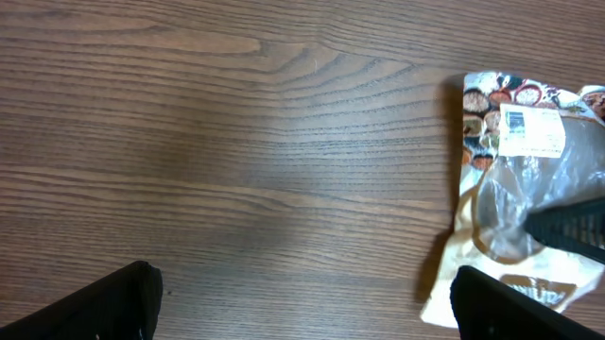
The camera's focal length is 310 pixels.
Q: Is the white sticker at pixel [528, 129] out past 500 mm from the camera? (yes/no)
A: No
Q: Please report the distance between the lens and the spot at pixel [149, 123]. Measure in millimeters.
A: Looks like 249 mm.
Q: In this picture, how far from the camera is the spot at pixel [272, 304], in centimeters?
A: 27.2 cm.
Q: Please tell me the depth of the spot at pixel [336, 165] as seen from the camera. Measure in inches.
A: It's roughly 10.5 in from the lens.
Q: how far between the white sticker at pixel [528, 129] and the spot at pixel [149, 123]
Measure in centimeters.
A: Just about 31.3 cm.
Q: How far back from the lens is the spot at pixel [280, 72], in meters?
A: Around 0.256 m.
